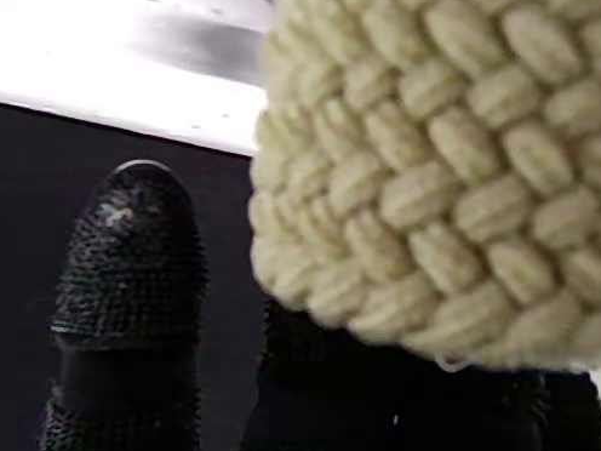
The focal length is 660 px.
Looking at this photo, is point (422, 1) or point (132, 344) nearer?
point (422, 1)

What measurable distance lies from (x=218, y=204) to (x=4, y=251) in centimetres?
5.7

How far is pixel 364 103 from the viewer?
0.198 ft

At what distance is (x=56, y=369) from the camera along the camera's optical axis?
17.7 centimetres

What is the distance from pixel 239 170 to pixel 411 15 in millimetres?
151

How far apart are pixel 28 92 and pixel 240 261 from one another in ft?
0.25

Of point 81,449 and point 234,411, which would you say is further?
point 234,411

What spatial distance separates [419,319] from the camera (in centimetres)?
6.2

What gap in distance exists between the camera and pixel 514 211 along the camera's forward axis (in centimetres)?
5.7

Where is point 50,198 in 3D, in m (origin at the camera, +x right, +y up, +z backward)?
(-0.059, 0.007, -0.175)

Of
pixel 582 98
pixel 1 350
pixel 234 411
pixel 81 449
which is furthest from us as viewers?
pixel 234 411

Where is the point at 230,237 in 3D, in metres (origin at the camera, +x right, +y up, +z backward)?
(-0.019, -0.003, -0.205)

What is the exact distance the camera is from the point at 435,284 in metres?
0.06

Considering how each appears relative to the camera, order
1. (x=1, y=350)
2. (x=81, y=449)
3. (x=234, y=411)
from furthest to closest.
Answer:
(x=234, y=411) → (x=1, y=350) → (x=81, y=449)

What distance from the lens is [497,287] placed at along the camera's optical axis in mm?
58

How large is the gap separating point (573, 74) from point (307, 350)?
0.05 m

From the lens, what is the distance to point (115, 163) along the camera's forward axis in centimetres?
18.5

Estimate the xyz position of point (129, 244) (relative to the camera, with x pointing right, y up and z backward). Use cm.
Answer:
(-2.4, -0.2, -10.3)

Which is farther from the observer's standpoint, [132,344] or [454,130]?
[132,344]

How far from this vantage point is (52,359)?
176 mm

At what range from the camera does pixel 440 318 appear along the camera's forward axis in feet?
0.20

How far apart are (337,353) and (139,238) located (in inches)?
1.39

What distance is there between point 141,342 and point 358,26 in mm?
65
